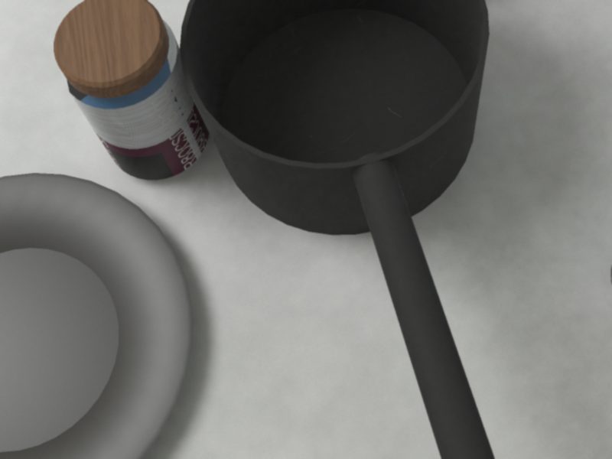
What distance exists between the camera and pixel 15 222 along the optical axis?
600 millimetres

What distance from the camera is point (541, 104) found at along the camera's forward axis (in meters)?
0.603

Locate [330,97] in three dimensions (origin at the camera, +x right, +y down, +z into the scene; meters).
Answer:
(0.016, -0.084, 0.617)

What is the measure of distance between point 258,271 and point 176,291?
0.166 ft

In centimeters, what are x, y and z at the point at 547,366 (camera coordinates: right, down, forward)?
(13.5, 7.6, 53.8)

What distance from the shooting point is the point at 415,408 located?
0.537 metres

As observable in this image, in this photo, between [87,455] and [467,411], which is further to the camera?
[87,455]

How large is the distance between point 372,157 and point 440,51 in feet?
0.516

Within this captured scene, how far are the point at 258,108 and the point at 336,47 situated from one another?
0.066 meters

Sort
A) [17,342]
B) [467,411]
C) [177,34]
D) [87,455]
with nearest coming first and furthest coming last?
[467,411], [87,455], [17,342], [177,34]

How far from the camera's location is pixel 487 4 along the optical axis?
63.6cm

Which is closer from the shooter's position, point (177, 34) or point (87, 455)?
point (87, 455)

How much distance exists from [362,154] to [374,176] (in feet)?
0.364

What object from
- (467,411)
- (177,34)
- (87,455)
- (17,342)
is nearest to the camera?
(467,411)

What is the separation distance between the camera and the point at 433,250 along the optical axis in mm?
573

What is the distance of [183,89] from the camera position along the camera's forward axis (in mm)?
553

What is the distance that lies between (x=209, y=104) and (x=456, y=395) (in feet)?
0.845

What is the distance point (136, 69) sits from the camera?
0.509 m

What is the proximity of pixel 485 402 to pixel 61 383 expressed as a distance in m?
0.243

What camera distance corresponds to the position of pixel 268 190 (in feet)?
1.800

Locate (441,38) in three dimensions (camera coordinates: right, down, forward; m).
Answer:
(0.087, -0.123, 0.619)

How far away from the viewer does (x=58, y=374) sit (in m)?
0.564

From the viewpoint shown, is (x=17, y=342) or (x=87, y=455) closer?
(x=87, y=455)
